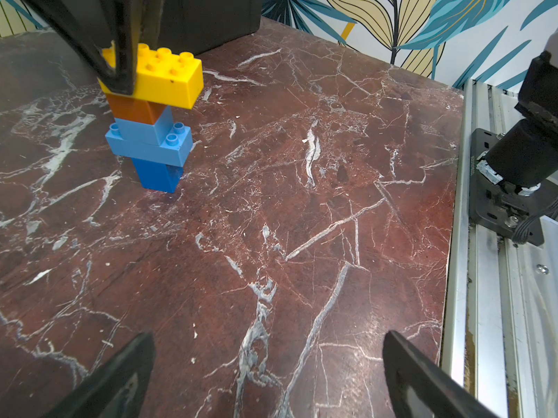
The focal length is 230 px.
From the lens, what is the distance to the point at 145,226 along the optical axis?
0.21m

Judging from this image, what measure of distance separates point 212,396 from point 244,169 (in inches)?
7.89

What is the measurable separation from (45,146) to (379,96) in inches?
19.31

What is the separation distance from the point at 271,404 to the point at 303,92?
1.282ft

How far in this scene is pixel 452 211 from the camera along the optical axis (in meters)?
0.29

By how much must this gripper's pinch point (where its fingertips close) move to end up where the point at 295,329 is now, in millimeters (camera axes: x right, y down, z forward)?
(18, 38, 90)

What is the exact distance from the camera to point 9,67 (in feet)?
1.02

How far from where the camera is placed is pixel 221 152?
0.935 feet

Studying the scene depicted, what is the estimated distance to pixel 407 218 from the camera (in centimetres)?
27.2

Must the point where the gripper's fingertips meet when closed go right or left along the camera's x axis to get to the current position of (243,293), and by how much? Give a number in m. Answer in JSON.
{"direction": "left", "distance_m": 0.025}

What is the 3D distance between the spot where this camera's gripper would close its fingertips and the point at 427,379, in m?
0.05

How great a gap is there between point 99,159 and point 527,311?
1.462 ft

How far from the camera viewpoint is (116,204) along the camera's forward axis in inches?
8.65

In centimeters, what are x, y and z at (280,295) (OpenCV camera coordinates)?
(0.0, 6.8, 19.8)

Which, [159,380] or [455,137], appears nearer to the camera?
[159,380]

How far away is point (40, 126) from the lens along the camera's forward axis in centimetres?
26.1

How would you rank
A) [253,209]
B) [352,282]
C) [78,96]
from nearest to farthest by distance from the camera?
[352,282]
[253,209]
[78,96]

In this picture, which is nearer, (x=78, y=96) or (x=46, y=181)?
(x=46, y=181)

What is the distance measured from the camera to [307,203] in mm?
260

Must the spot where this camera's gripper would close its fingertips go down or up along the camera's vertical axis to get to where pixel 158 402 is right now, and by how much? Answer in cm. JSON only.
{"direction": "down", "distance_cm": 6.6}

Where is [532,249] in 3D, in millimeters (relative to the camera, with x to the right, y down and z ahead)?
(273, 41, 269)

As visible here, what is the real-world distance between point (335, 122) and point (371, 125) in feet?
0.19

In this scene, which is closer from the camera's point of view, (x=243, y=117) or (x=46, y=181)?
(x=46, y=181)

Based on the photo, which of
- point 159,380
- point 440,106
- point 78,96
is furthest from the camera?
point 440,106

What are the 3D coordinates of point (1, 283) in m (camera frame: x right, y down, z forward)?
(-0.211, 0.053, 0.166)

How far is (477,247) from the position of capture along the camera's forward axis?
0.26m

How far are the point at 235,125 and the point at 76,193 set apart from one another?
0.20m
